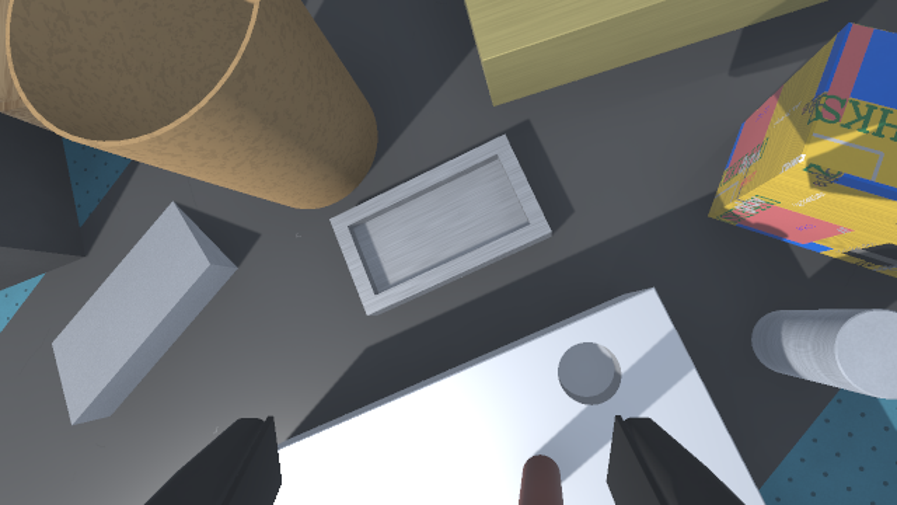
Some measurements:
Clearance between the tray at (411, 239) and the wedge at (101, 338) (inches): 2.6 inches
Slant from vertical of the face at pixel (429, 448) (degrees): 90 deg
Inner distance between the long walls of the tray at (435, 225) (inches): 1.5 inches
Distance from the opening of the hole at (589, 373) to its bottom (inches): 0.7 inches
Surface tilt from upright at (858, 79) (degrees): 90 deg
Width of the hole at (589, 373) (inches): 0.9 inches
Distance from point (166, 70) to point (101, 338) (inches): 6.1 inches
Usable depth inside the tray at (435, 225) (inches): 0.3 inches
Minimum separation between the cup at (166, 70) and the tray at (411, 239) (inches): 0.5 inches
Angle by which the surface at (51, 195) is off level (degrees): 90 deg
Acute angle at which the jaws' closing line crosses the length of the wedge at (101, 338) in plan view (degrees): 48 deg
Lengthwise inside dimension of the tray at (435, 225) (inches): 3.3 inches
